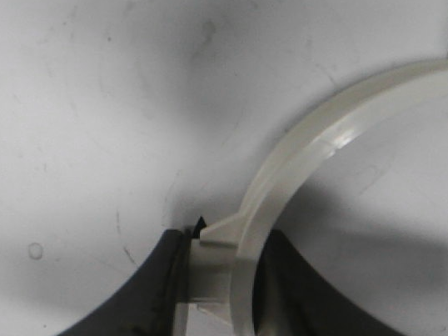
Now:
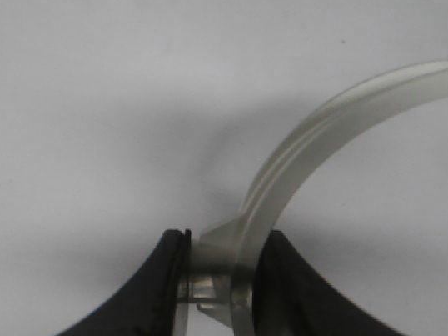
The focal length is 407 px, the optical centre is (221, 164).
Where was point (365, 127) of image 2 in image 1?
moved
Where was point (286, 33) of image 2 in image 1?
out of view
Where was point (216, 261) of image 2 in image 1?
moved
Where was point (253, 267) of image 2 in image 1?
moved
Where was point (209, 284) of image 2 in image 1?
moved
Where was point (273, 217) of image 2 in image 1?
moved
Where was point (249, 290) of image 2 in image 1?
moved
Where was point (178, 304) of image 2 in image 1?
on the gripper
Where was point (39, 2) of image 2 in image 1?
out of view
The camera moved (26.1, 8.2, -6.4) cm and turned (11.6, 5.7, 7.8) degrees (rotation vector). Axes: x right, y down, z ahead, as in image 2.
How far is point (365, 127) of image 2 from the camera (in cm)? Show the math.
Match in image 1: it moved, so can't triangulate
Depth by eye ≈ 10.3 cm
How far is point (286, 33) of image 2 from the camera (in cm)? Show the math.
Match in image 1: out of view, so can't triangulate
Depth by eye ≈ 21.9 cm
